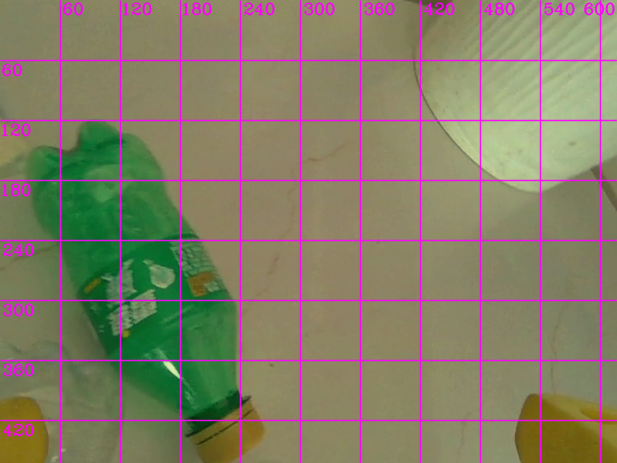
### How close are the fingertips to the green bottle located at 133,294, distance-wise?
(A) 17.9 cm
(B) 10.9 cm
B

